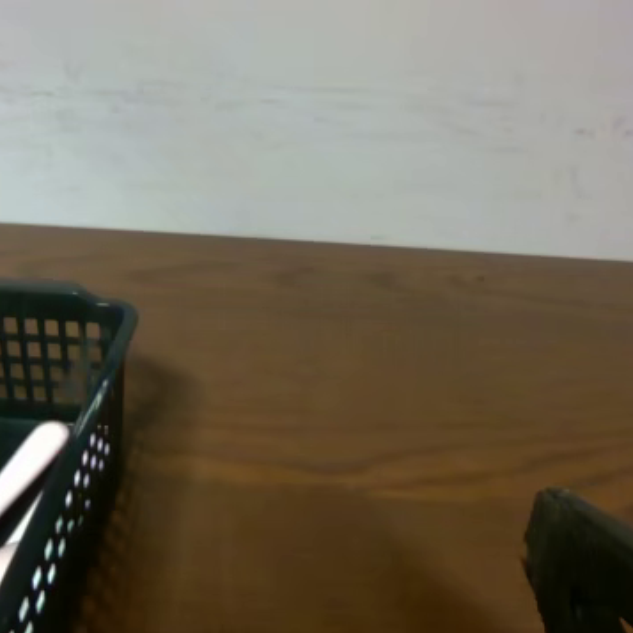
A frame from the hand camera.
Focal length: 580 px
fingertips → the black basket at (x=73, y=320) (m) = 0.25
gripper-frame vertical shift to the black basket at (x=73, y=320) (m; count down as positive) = 0.07
